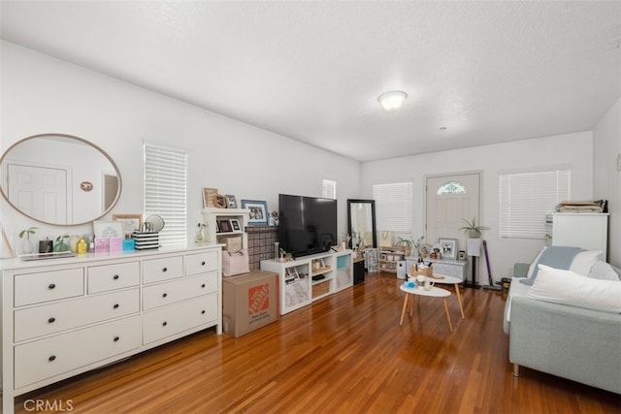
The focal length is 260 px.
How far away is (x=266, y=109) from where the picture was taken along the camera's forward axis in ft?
10.6

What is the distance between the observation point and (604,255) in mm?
3373

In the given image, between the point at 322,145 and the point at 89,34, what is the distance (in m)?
3.60

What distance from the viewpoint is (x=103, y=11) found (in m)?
1.67

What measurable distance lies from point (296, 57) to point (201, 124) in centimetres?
166

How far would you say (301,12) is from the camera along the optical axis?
1.66m

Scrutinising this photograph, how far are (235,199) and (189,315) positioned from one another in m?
1.54

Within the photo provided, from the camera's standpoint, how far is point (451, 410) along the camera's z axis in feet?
5.85

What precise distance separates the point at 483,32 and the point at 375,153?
3.80 m

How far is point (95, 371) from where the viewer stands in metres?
2.20

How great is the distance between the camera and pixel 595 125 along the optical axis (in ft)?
12.5

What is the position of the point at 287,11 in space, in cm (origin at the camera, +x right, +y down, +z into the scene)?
(-14, -123, 165)

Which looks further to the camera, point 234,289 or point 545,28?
point 234,289

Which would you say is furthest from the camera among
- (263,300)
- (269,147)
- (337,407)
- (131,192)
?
(269,147)

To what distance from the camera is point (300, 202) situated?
4.07 m

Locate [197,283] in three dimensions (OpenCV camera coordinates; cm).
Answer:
(-117, 79, 272)

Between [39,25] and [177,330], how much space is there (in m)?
2.62

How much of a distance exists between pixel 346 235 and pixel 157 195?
3.79 m

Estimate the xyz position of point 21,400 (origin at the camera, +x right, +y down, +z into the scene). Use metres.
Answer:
(-2.05, 1.38, 1.87)

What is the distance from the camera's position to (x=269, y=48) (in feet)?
6.68

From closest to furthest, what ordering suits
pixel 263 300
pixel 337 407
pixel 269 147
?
pixel 337 407, pixel 263 300, pixel 269 147

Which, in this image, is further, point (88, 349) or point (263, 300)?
point (263, 300)
